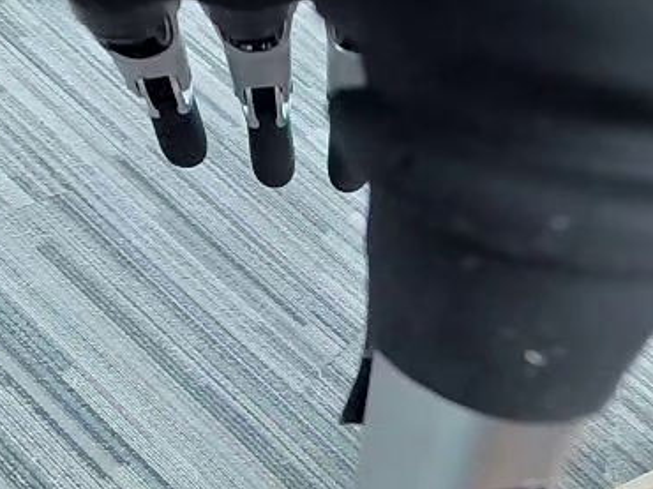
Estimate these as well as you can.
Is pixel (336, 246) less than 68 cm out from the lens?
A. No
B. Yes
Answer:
A
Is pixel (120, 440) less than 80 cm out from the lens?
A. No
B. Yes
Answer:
B
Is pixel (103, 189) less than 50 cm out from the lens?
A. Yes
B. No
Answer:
B
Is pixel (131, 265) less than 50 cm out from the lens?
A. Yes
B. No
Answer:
B
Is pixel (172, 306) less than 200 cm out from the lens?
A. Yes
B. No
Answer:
A
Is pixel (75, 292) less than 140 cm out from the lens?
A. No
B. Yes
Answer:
B
